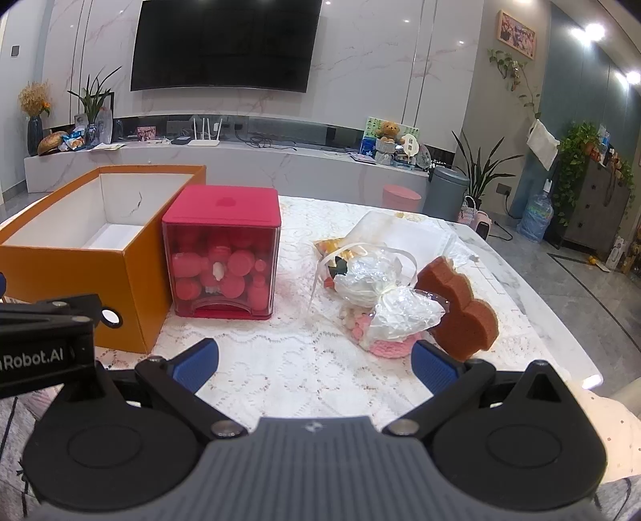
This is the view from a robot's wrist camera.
How far into the scene is the point at (376,183), counting from the camera?
=> 1.81 m
Calculate the distance from the brown sponge at (460,313) to the crinkled plastic bag at (384,292).
=> 0.09 m
Distance of the crinkled plastic bag at (384,292) from the lens?
=> 0.30 m
I need to know which of the brown sponge at (460,313) and the point at (497,209) is farther from the camera.
=> the point at (497,209)
Does the point at (539,114) lie farther from the camera than the point at (326,219)?
=> yes
Which sits closer to the camera, the point at (290,135) or the point at (301,252), in this frame?
=> the point at (301,252)
What distance separates the point at (471,213) from the camera?
=> 1.79 m
